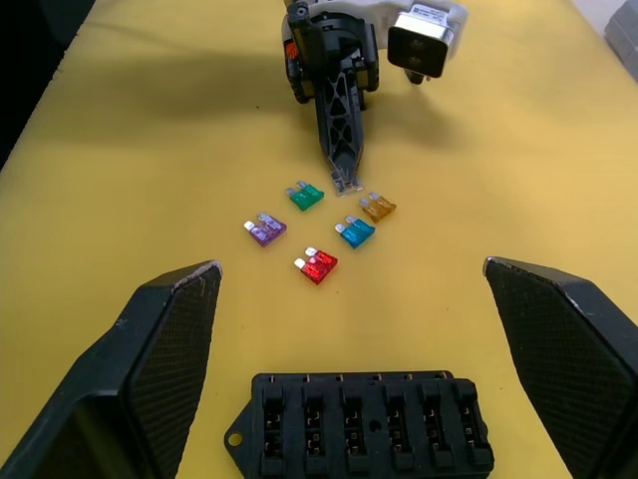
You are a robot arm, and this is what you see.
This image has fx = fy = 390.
1. Where in the image do you see a teal fuse, and how far from the camera (in cm)? Answer "null" if you can't see it.
356,233, 22 cm
2. At which pixel can you see a purple fuse, and how far away, in cm? Answer "null" if you can't see it.
266,230, 22 cm
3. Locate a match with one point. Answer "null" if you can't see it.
null
4. Find the red fuse. Give the pixel, then the depth in cm. Answer "null" if you can't see it.
317,263, 21 cm
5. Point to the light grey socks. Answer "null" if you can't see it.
null
